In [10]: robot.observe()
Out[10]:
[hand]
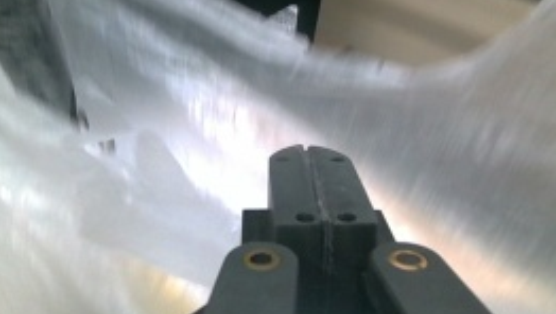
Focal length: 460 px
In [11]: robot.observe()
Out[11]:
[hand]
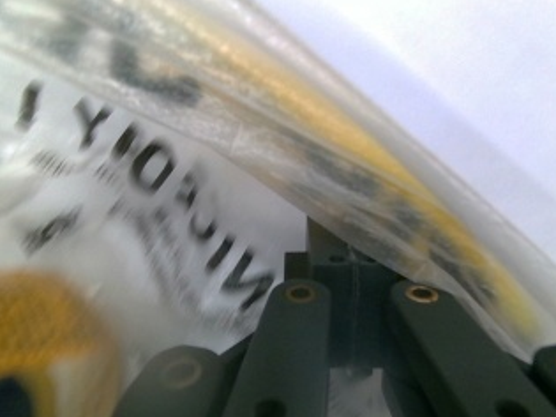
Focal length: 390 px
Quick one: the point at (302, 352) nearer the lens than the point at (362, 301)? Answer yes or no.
Yes.
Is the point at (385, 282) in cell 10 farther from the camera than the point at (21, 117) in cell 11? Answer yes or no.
No.
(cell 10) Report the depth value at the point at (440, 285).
0.065 metres.
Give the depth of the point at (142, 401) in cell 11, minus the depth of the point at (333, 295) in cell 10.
-0.027 metres.
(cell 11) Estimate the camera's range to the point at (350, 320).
0.077 metres.
